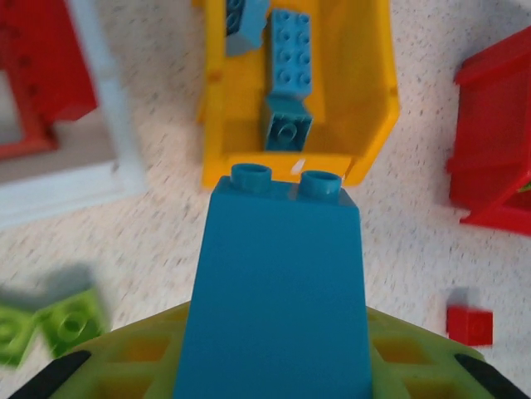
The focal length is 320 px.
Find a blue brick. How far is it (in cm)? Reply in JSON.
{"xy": [278, 291], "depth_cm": 5.8}
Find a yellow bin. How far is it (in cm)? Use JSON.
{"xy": [377, 108], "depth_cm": 21.1}
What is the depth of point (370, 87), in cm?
21.6
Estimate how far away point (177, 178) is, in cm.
23.6
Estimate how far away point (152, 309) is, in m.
0.226
